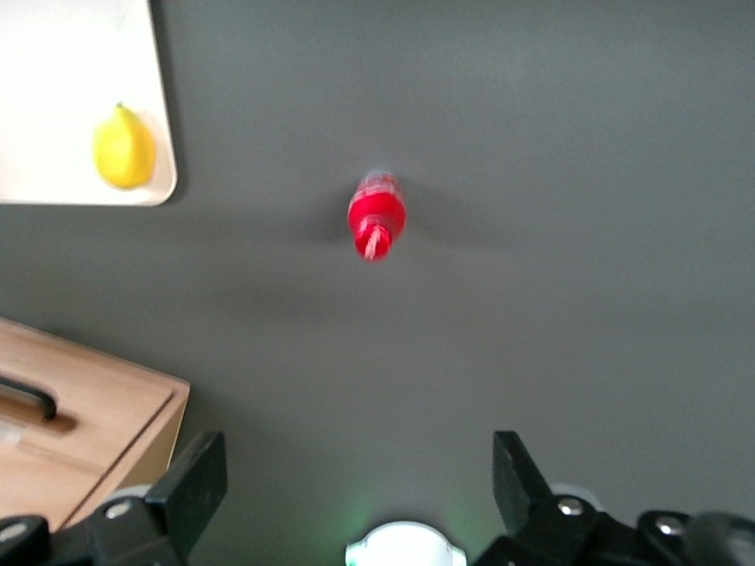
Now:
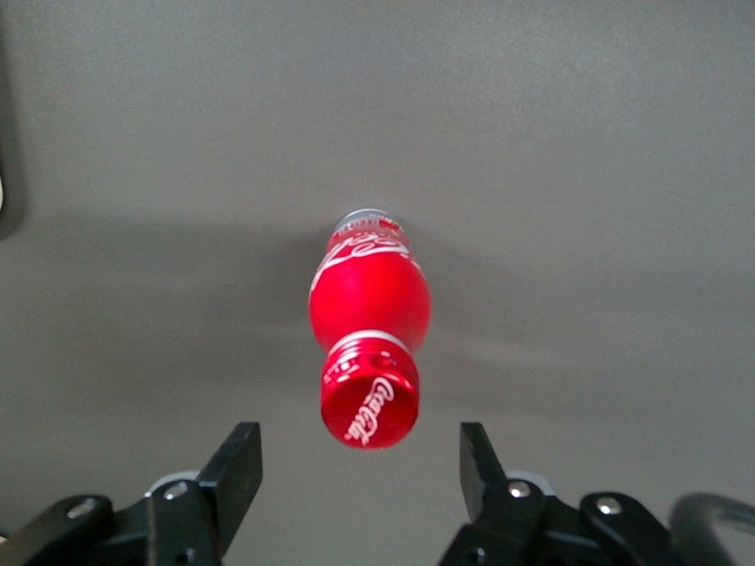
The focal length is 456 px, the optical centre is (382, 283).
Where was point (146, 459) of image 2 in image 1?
[258, 330]
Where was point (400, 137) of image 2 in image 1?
[393, 128]
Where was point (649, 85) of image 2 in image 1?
[538, 85]
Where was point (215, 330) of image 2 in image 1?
[294, 249]
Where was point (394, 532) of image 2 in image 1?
[409, 374]
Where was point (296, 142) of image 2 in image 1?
[334, 135]
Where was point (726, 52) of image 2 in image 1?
[582, 62]
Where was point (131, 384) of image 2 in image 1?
[248, 284]
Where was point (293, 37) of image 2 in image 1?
[329, 77]
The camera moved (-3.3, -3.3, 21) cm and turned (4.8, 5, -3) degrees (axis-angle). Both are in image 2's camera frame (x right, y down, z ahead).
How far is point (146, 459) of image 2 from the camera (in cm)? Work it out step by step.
Match in image 1: (258, 330)
Lens distortion: small
With the camera's turn undone = (258, 330) rotated by (-4.8, -5, 3) degrees = (209, 363)
Disparity in y = 363 − 459 = -96 px
Pixels from centre = 363 − 283 = 80 px
Depth = (focal length × move down − pixels from centre × move ahead) ÷ disparity = (456 × (-3.3) − 80 × 21) ÷ (-96) = (-1504.8 − 1680) ÷ (-96) = -3184.8 ÷ (-96) = 33.2 cm
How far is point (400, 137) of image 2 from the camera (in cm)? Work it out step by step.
Match in image 1: (393, 128)
Lens distortion: small
With the camera's turn undone = (393, 128) rotated by (-4.8, -5, 3) degrees = (360, 169)
Disparity in x = 360 − 400 = -40 px
Pixels from centre = 360 − 382 = -22 px
Depth = (focal length × move right − pixels from centre × move ahead) ÷ disparity = (456 × (-3.3) − (-22) × 21) ÷ (-40) = (-1504.8 − (-462)) ÷ (-40) = -1042.8 ÷ (-40) = 26.1 cm
